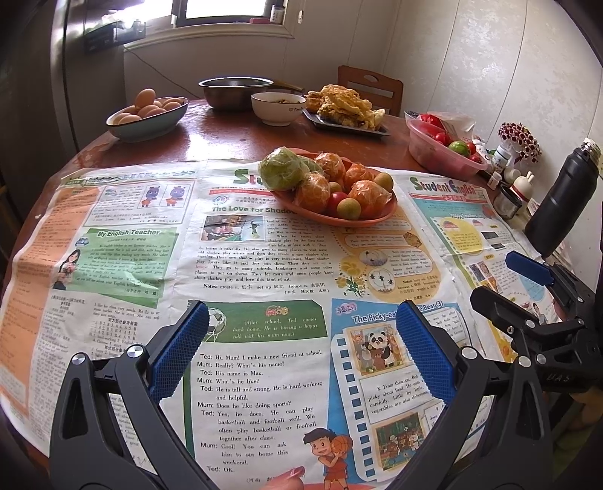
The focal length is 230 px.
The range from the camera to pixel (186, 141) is 348 mm.
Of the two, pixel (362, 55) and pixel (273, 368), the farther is pixel (362, 55).
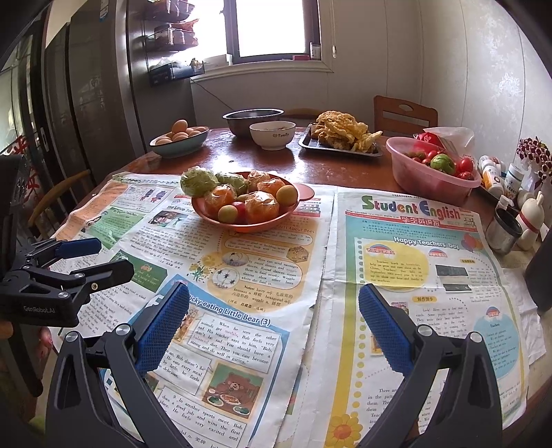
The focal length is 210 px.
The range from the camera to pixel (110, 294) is 185 mm.
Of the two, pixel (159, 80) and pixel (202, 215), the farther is pixel (159, 80).
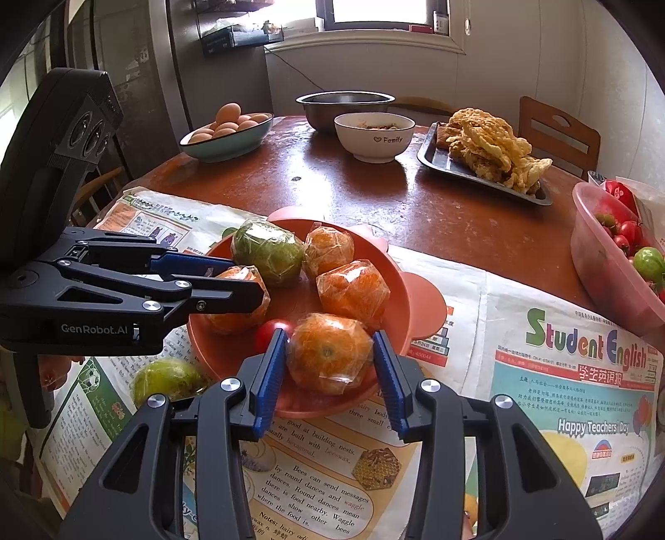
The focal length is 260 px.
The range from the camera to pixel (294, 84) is 969 mm.
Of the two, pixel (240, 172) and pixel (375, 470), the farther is pixel (240, 172).
